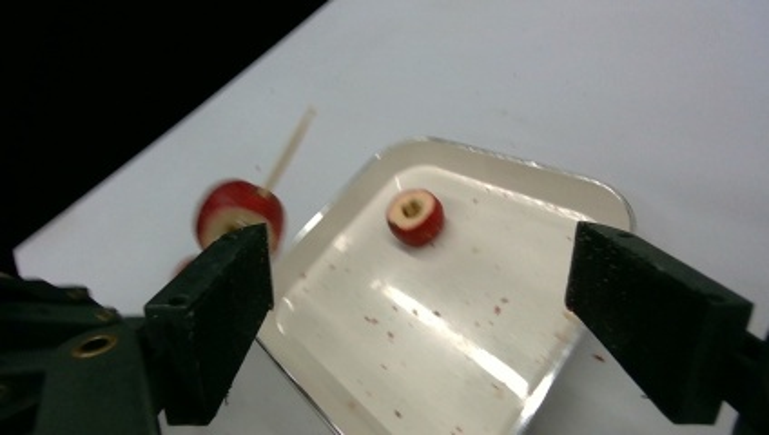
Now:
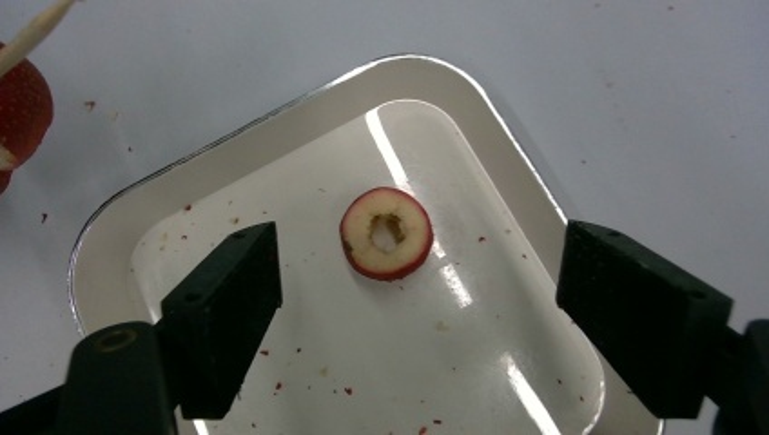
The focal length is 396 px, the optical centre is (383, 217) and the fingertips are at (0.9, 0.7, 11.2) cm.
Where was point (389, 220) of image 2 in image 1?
[410, 204]
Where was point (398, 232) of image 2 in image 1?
[417, 207]
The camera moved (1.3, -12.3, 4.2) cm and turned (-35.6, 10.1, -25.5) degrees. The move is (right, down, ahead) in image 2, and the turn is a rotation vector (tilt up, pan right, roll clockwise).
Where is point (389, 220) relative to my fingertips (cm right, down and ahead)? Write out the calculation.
In image 1: (410, 204)
Lens distortion: small
Without the rotation = (410, 204) rotated by (35.6, -10.1, 25.5) degrees = (407, -77)
Disparity in y = -77 - 220 = -297 px
Pixels from centre = -77 - 217 = -294 px
Depth = (focal length · move down - pixels from centre · move ahead) / disparity = (396 · (-12.3) - (-294) · 4.2) / (-297) = (-4870.8 - (-1234.8)) / (-297) = -3636 / (-297) = 12.2 cm
Right of the camera = (x - centre x) · depth / focal length = (389 - 383) · 12.2 / 396 = 0.2 cm
Down from the camera = (y - centre y) · depth / focal length = (220 - 217) · 12.2 / 396 = 0.1 cm
Offset = (right, down, depth) - fingertips = (0.2, 0.1, 12.2) - (0.9, 0.7, 11.2) = (-0.7, -0.6, 1.0) cm
Between the fingers? maybe
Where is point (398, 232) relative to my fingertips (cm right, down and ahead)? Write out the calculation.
In image 1: (417, 207)
Lens distortion: small
Without the rotation = (417, 207) rotated by (35.6, -10.1, 25.5) degrees = (412, -68)
Disparity in y = -68 - 232 = -300 px
Pixels from centre = -68 - 217 = -285 px
Depth = (focal length · move down - pixels from centre · move ahead) / disparity = (396 · (-12.3) - (-285) · 4.2) / (-300) = (-4870.8 - (-1197)) / (-300) = -3673.8 / (-300) = 12.2 cm
Right of the camera = (x - centre x) · depth / focal length = (398 - 383) · 12.2 / 396 = 0.5 cm
Down from the camera = (y - centre y) · depth / focal length = (232 - 217) · 12.2 / 396 = 0.5 cm
Offset = (right, down, depth) - fingertips = (0.5, 0.5, 12.2) - (0.9, 0.7, 11.2) = (-0.4, -0.2, 1.0) cm
Between the fingers? maybe
